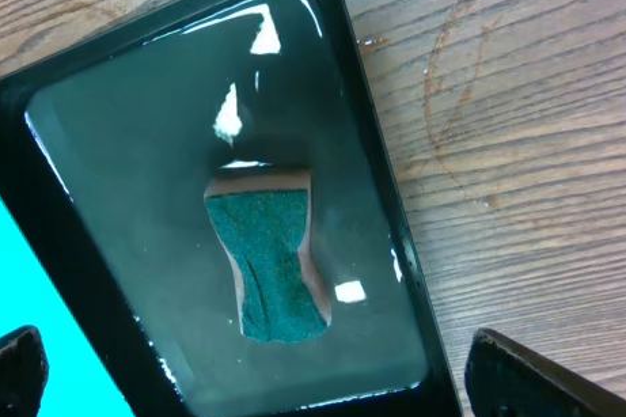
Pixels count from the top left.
1. How far laterally do the gripper fingers have to travel to be aligned with the sponge at [265, 266]?
Right: 0.5 centimeters.
2. if the hand moves 23 centimeters straight ahead, does it still fall short of the sponge at [265, 266]
No.
